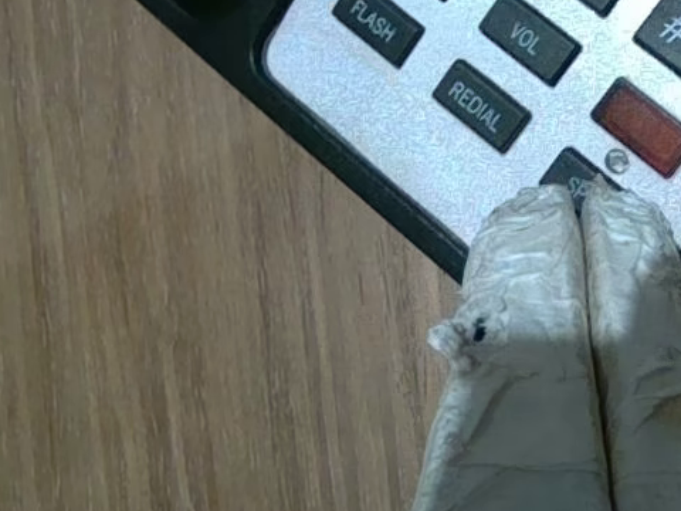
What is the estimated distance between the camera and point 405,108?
0.139 metres

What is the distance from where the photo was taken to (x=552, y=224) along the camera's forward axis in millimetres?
104

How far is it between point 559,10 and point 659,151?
0.081 feet

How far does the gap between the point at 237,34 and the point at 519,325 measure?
8.3cm

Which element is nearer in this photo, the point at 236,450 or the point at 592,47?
the point at 592,47

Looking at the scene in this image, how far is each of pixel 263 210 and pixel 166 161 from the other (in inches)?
0.94

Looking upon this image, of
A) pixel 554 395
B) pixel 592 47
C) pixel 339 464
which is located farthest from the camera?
pixel 339 464

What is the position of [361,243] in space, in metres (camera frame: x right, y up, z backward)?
(0.004, 0.002, -0.174)

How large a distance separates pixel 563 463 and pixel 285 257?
0.110m

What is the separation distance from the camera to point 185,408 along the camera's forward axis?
18.8cm

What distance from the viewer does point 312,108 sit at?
14.7 centimetres

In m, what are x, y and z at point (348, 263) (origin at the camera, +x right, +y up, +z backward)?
(0.002, -0.002, -0.174)

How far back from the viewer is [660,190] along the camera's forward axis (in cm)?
12.1

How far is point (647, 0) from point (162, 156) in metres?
0.105

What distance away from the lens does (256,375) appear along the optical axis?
18.2 cm

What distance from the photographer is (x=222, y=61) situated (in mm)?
154

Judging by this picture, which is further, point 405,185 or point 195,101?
point 195,101

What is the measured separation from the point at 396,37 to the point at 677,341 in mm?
71

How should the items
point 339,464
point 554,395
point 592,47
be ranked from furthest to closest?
point 339,464 → point 592,47 → point 554,395

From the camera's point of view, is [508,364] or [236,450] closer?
[508,364]

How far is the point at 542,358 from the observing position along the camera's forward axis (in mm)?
85

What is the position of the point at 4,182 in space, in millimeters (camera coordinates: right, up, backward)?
(-69, 15, -209)

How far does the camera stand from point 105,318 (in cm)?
19.8
